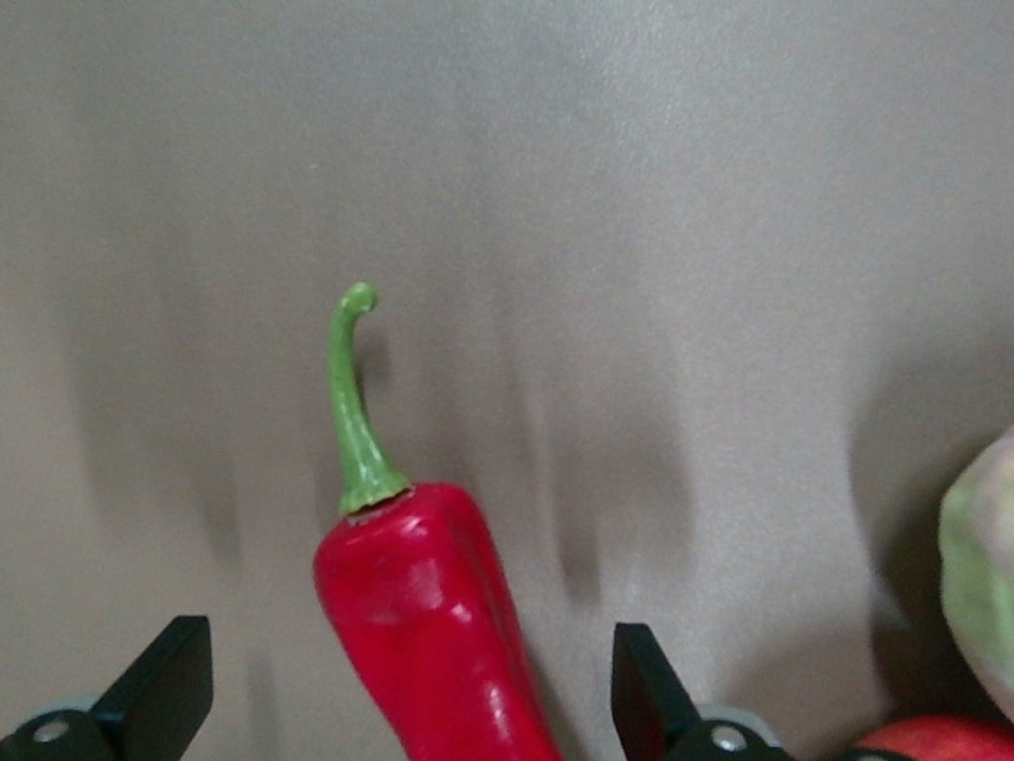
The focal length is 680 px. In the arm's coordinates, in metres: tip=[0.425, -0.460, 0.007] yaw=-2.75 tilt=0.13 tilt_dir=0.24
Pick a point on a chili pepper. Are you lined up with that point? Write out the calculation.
Chili pepper: pixel (425, 652)
Going straight down, the gripper lands at: (413, 662)
Offset right in the picture ≈ 0.008 m
Offset up in the picture ≈ 0.013 m
Picture right, in the arm's axes = (cos(yaw), sin(yaw)) = (cos(-2.75), sin(-2.75)) = (-0.924, -0.382)
Picture up, in the arm's axes = (-sin(yaw), cos(yaw)) = (0.382, -0.924)
Move = offset right × picture right + offset up × picture up = 0.008 × (-0.924, -0.382) + 0.013 × (0.382, -0.924) = (-0.002, -0.015) m
Target = tip + move = (0.425, -0.460) + (-0.002, -0.015) = (0.423, -0.475) m
Distance to move = √((-0.002)² + (-0.015)²) = 0.015 m
Lined up (within 0.02 m)? 0.015 < 0.02, so yes
